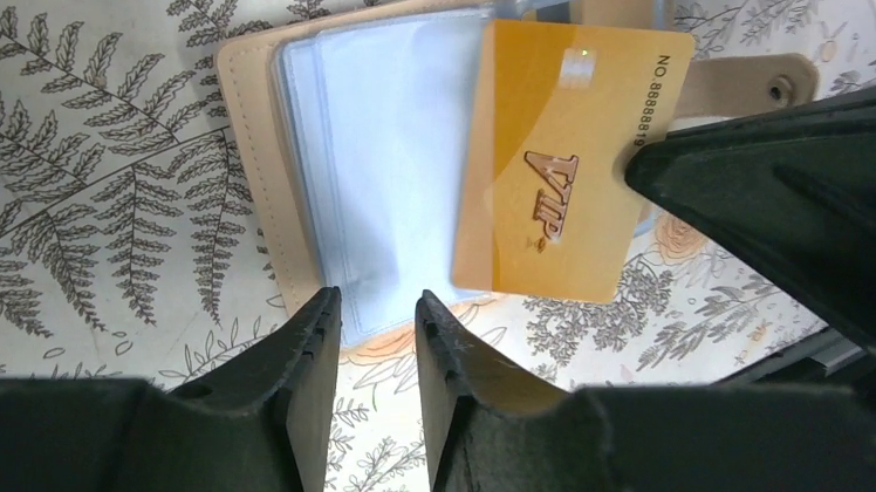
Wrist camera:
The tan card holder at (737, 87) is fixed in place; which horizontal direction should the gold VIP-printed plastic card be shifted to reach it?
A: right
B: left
A
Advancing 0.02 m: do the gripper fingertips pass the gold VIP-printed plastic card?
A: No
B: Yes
A
